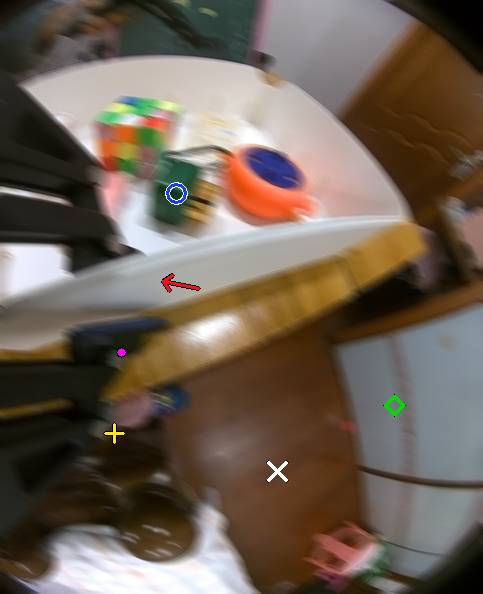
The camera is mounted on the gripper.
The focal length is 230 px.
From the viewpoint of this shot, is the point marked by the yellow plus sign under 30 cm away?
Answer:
no
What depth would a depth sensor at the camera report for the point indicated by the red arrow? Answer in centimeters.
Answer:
approx. 8.4 cm
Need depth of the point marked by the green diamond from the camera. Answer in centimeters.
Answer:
approx. 64.0 cm
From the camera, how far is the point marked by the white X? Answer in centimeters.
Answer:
approx. 72.3 cm
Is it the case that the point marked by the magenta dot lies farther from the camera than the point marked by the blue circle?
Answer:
no
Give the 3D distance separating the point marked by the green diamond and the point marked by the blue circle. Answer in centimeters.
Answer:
approx. 100.5 cm
